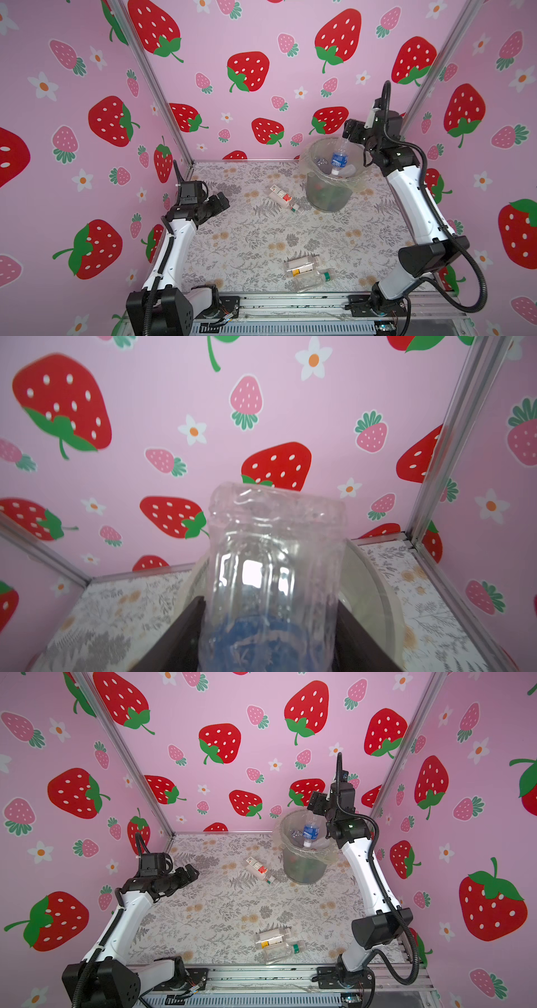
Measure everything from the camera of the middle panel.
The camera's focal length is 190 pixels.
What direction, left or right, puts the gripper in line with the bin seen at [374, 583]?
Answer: Looks like right.
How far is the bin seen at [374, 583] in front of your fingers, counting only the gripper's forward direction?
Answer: 10.2 cm from the fingertips.
